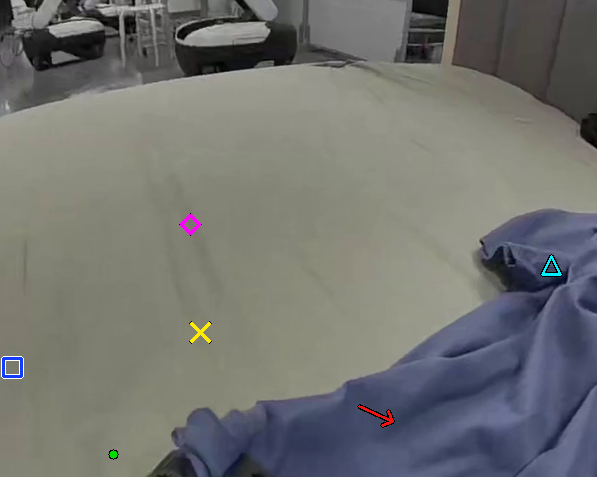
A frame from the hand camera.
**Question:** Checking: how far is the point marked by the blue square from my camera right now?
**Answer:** The camera is 19.0 cm from the point marked by the blue square.

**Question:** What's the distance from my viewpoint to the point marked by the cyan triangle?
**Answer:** Somewhere near 27.8 cm.

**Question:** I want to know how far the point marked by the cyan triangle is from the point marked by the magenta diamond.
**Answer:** That's roughly 29.7 cm.

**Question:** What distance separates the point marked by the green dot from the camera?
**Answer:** Depth: 16.3 cm.

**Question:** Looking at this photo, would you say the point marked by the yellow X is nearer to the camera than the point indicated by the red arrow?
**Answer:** No.

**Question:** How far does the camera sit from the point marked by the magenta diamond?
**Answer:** It's about 32.7 cm away.

